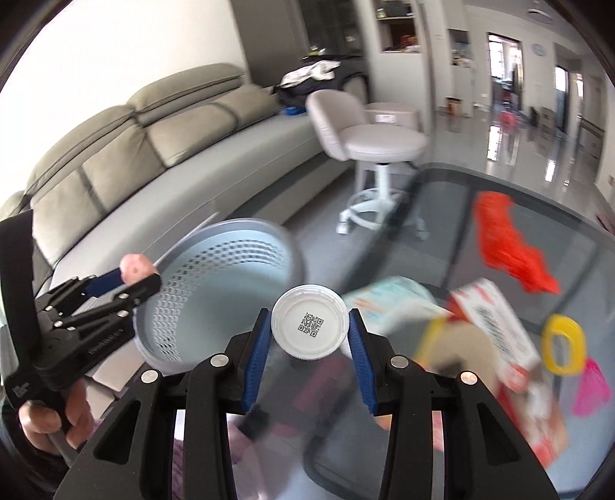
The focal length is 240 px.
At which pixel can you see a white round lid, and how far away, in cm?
(310, 322), 12.3 cm

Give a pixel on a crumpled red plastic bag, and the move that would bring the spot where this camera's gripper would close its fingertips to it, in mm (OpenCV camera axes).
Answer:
[507, 246], offset (231, -56, 74)

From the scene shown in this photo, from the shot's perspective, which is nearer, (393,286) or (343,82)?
(393,286)

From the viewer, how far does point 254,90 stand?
1.077m

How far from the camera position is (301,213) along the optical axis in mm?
1141

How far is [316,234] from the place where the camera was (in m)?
1.018

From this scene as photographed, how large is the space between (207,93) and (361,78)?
2.925 feet

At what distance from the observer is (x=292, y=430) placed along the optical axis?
0.569 feet

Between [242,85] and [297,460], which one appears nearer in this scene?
[297,460]

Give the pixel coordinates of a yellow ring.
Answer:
[563,342]

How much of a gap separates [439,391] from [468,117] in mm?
4290

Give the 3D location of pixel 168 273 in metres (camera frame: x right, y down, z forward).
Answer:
(-0.237, 0.018, 0.352)

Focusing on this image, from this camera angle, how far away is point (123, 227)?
1.596 ft

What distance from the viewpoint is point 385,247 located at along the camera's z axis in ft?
1.012

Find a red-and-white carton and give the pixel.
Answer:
(496, 319)

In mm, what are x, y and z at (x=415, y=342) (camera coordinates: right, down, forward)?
(108, 80, 213)

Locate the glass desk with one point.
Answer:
(441, 192)

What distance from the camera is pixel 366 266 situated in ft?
0.959

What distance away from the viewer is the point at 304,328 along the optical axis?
12.2 centimetres

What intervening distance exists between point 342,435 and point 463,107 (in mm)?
4207

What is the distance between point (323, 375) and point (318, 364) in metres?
0.013

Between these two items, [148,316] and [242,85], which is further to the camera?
[242,85]
